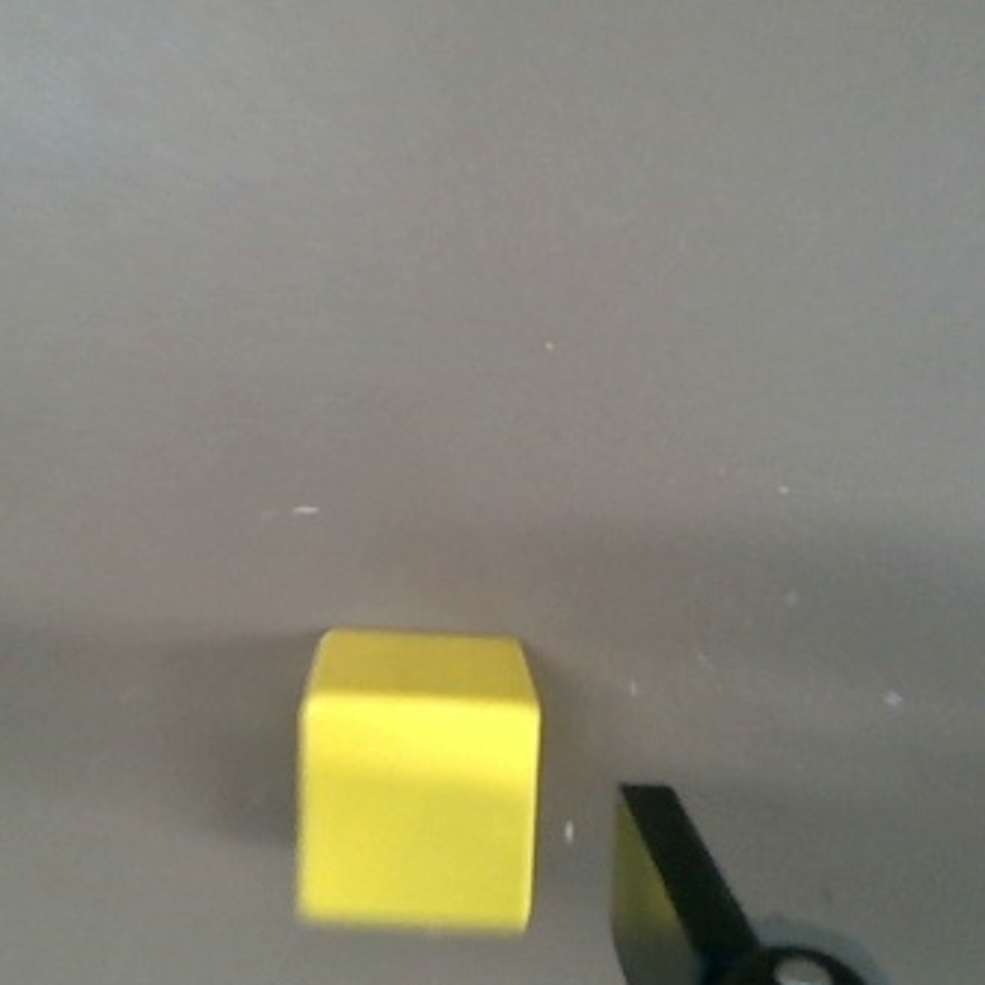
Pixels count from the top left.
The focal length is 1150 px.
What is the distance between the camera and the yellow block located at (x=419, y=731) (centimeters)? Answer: 24.4 centimeters
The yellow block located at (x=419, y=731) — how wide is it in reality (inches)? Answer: 2.0 inches
